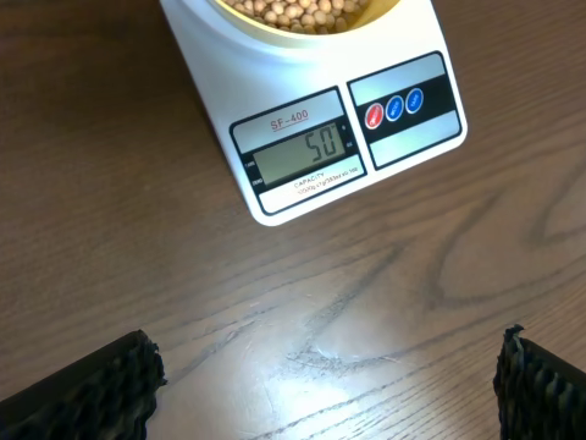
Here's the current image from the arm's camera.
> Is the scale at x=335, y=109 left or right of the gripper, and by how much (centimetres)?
0.2 cm to the right
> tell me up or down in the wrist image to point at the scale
Up
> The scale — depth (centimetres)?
23.0 cm
